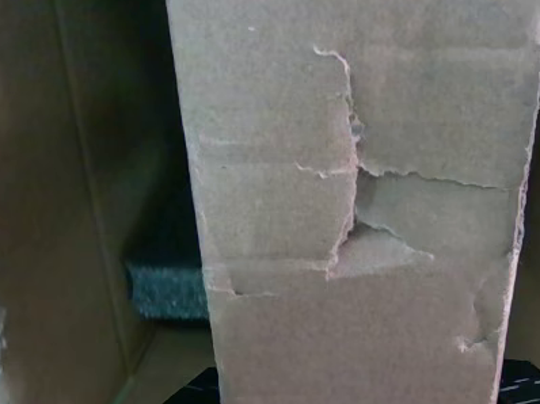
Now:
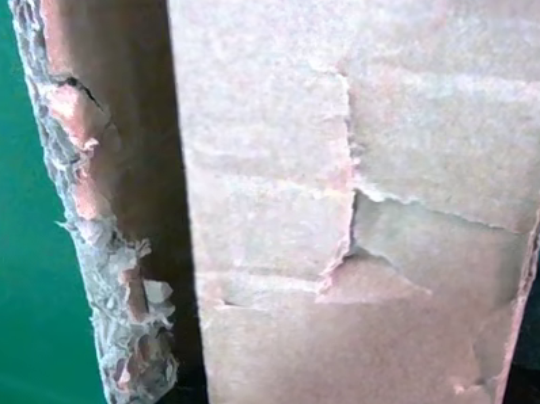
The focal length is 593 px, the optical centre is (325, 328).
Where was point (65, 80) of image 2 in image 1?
out of view
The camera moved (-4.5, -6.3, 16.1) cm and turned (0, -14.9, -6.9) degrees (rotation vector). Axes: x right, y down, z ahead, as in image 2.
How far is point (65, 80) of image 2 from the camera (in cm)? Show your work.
Match in image 1: out of view, so can't triangulate
Estimated depth: about 9.2 cm
